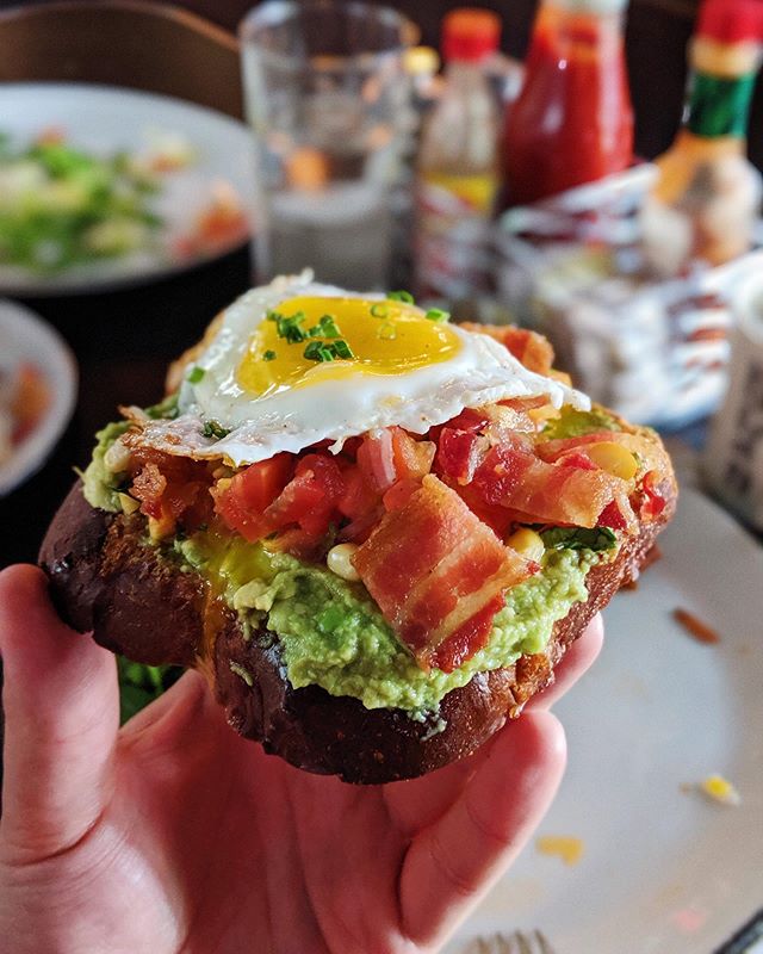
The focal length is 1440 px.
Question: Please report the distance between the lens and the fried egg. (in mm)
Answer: 280 mm.

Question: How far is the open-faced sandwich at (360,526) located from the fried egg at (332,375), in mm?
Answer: 30 mm.

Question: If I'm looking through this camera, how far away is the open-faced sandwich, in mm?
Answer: 275 mm.

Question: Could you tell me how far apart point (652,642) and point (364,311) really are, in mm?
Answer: 157 mm.

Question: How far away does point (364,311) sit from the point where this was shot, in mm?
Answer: 302 mm.

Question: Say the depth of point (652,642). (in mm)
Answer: 409 mm.

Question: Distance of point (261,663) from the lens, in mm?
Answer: 272 mm.

